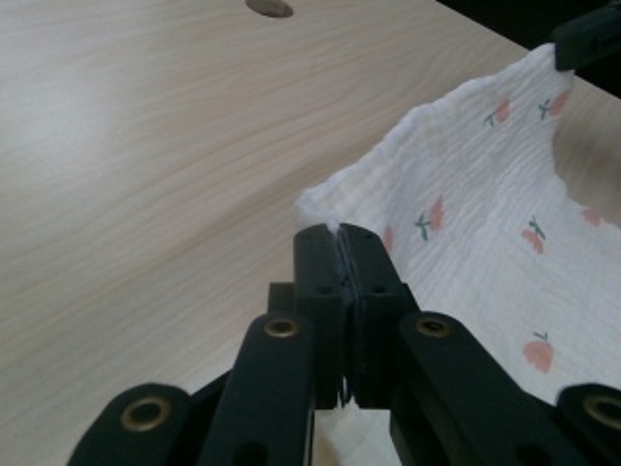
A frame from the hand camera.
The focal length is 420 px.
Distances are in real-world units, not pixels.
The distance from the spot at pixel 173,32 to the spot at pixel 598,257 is 35.7 cm.
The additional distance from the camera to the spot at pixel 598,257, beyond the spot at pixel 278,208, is 3.9 cm.
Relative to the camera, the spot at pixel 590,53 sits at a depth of 27.0 cm.
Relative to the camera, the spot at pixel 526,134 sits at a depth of 29.1 cm.
